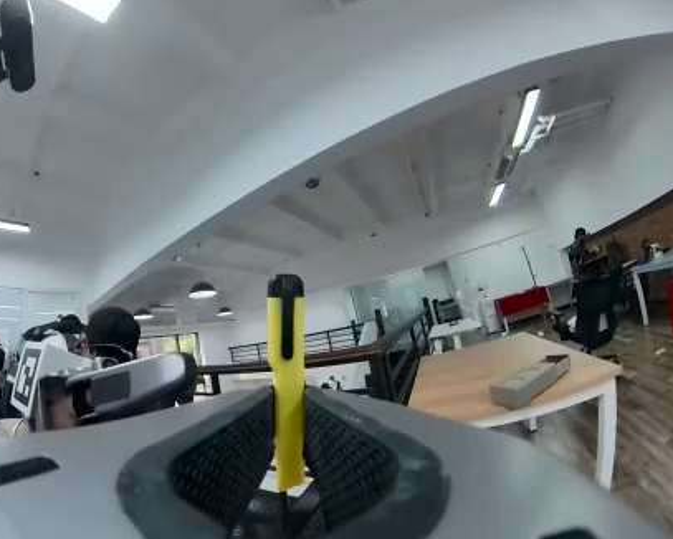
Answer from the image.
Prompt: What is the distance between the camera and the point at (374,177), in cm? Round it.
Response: Estimated at 425 centimetres.

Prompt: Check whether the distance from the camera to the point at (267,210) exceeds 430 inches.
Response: nope

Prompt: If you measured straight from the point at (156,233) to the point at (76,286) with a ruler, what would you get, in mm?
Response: They're about 2526 millimetres apart.

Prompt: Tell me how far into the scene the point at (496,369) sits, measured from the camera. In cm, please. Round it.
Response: The point at (496,369) sits about 117 centimetres away.

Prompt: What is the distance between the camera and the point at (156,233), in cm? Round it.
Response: Close to 202 centimetres.

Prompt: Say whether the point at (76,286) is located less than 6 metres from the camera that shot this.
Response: yep

